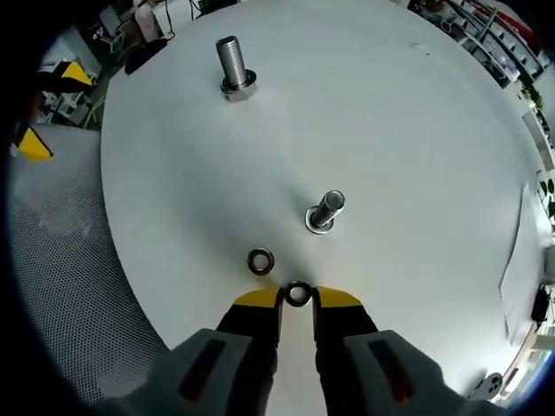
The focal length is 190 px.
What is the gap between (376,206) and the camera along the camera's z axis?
5.20 inches

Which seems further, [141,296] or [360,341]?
[141,296]

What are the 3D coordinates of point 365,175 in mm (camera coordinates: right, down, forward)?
(71, -26, 138)

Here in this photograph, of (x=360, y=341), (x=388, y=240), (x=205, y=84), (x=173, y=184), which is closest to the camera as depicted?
(x=360, y=341)

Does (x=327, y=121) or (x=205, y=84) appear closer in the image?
(x=327, y=121)

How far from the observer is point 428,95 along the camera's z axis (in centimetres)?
15.7

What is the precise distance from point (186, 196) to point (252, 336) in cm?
12.3

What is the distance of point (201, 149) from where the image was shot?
0.15 meters

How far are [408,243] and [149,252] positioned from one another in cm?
22.2

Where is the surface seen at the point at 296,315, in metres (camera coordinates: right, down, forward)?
(0.013, 0.078, 0.120)

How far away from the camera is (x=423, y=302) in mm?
110

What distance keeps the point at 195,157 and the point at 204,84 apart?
4.16 inches

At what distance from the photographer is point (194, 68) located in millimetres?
191

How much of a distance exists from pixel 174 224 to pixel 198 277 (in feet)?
0.16

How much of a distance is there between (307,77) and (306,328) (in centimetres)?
23.7

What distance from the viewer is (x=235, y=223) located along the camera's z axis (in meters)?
0.14

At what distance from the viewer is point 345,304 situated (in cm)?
7.8

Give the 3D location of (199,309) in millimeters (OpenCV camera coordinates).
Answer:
(-63, 81, 125)

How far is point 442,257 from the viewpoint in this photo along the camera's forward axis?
0.382 ft

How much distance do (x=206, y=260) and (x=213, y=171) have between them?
73mm

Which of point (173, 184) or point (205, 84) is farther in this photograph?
point (205, 84)

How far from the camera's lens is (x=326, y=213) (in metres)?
0.08

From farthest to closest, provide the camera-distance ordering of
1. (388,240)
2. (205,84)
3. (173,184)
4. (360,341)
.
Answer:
(205,84) → (173,184) → (388,240) → (360,341)
